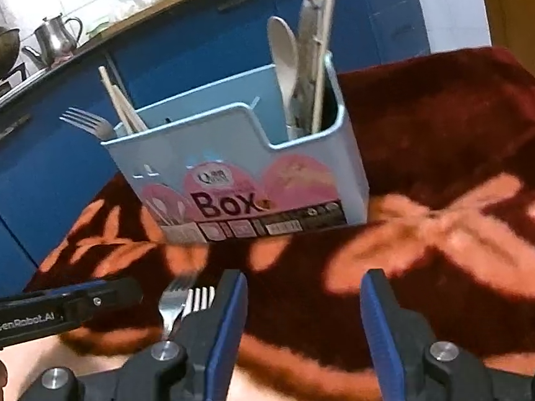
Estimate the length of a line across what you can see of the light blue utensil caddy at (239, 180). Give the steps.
Actual size ≈ 12.9 cm
Opposite edges: (212, 83), (256, 237)
Size in pixels = √((256 - 212)² + (237 - 83)²) = 160 px
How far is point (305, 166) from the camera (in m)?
0.254
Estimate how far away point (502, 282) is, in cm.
18.6
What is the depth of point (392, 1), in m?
1.306
